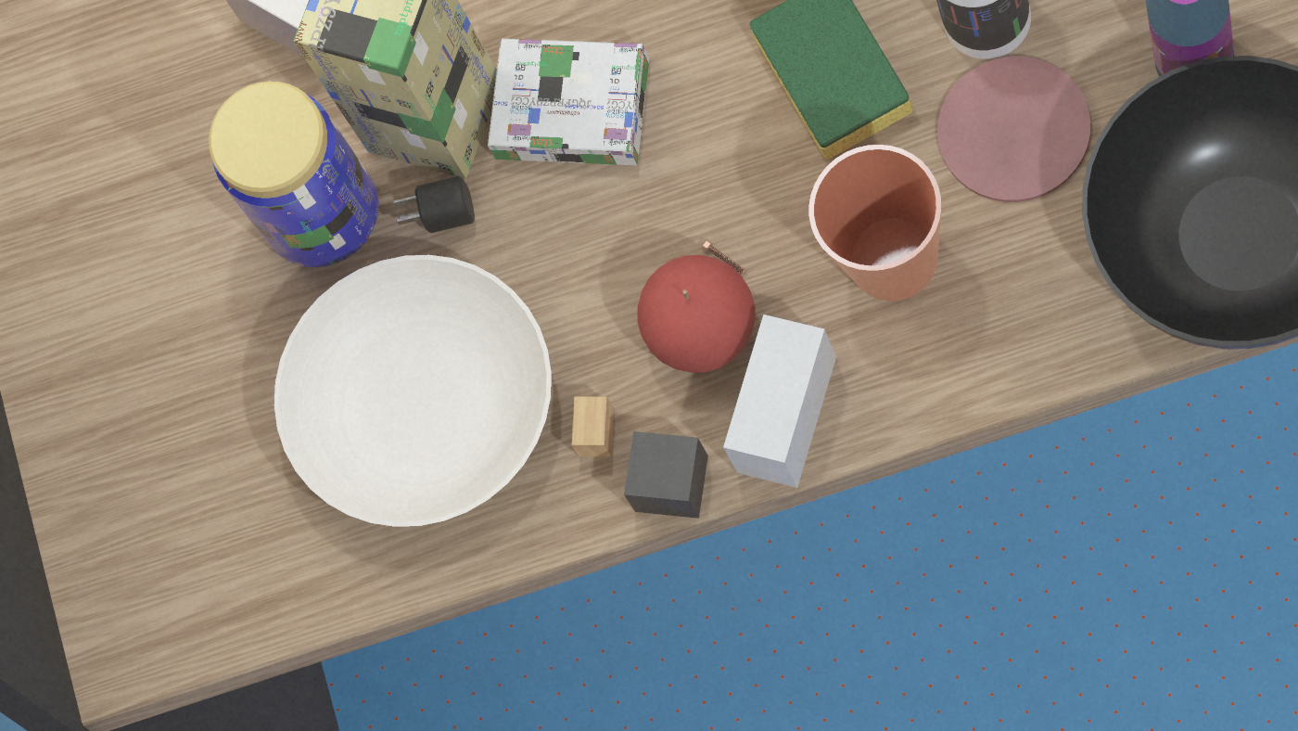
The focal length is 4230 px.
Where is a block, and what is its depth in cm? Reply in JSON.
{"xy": [666, 474], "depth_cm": 254.2}
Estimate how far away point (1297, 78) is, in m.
2.529
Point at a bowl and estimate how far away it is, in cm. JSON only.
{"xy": [413, 391], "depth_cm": 262.3}
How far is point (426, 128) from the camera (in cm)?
258.2
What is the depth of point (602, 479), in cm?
259.0
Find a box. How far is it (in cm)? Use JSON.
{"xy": [568, 101], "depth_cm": 263.8}
